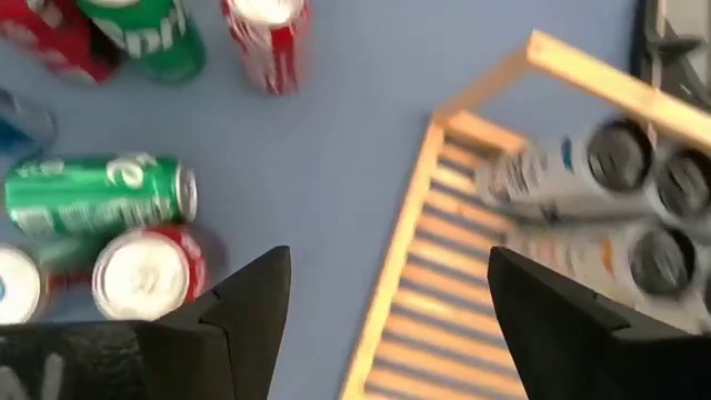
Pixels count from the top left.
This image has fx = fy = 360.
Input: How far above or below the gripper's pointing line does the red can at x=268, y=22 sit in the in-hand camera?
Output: Up: 84 millimeters.
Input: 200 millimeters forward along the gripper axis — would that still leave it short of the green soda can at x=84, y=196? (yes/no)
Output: No.
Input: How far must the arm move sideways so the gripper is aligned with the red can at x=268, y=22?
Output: Left: 71 millimeters.
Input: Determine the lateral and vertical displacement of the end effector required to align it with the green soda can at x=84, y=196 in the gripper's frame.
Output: Left: 206 millimeters, then down: 30 millimeters.
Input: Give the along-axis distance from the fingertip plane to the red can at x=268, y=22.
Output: Around 173 millimeters.
